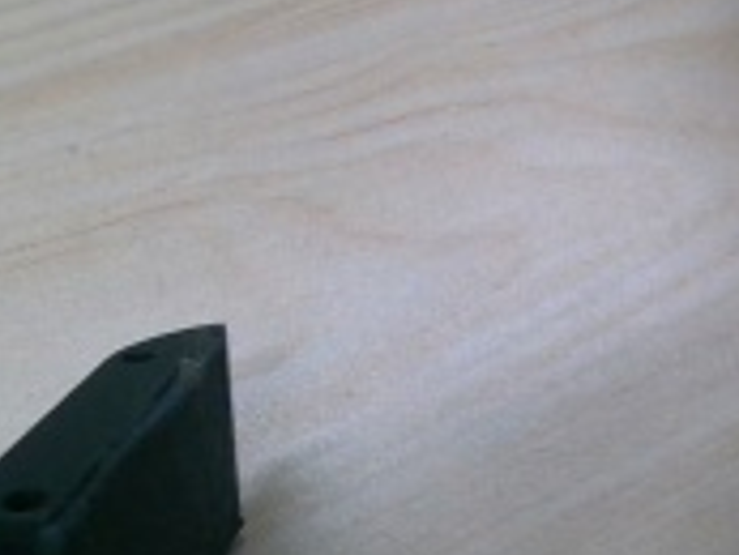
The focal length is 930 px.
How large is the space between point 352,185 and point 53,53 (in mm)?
53

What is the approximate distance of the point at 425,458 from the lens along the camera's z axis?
0.106 meters

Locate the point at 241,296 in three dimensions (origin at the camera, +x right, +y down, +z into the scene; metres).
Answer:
(-0.016, 0.003, 0.121)

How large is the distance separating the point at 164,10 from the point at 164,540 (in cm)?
9.7

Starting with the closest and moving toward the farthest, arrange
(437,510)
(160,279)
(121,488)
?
(121,488) < (437,510) < (160,279)

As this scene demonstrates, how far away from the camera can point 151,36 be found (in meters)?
0.148

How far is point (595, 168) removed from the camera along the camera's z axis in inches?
4.94

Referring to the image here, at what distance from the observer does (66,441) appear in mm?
73

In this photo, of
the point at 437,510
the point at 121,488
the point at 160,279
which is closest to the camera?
the point at 121,488

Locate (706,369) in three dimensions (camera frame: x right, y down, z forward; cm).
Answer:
(4.1, 1.1, 10.7)

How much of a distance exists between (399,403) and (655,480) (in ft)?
0.102

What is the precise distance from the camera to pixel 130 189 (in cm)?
13.2

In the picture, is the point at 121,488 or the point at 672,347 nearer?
the point at 121,488

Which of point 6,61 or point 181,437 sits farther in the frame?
point 6,61

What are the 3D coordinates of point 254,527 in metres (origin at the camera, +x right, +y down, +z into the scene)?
(-0.013, 0.028, 0.104)

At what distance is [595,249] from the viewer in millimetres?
118

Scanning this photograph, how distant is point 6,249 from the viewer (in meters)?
0.129

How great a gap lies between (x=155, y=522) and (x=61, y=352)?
1.92 inches

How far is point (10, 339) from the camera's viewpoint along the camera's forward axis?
121 mm

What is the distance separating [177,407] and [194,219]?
51 millimetres

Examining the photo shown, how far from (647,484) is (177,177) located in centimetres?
7.5

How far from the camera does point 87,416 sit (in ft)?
0.253

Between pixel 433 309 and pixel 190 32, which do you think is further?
pixel 190 32
